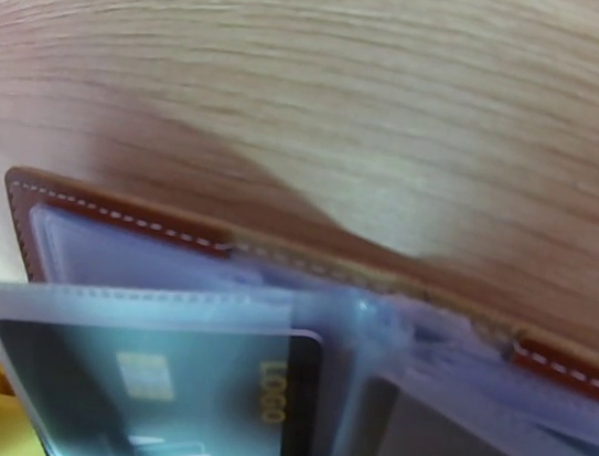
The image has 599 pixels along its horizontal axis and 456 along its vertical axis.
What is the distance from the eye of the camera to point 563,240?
4.8cm

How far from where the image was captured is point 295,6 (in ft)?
0.176

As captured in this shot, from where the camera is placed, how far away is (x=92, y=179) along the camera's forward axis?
0.092 m

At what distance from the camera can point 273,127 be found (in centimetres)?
6.3

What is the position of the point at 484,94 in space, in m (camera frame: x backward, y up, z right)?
(-0.047, 0.015, 0.020)

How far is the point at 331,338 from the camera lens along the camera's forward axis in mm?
66

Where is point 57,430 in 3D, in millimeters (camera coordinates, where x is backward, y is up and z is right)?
(-77, -39, -49)

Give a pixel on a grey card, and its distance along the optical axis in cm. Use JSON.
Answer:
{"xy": [174, 410], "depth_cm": 7.3}

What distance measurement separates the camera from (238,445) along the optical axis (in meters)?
0.078

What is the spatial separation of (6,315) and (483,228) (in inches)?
2.84

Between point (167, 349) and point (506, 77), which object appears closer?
point (506, 77)

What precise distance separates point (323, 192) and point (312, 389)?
1.20 inches

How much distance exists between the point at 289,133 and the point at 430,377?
3.9 cm

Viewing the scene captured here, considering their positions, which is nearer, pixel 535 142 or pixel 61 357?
pixel 535 142

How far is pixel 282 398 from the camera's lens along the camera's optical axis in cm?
7.1

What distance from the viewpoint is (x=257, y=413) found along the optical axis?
73 mm

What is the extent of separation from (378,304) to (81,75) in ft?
0.229
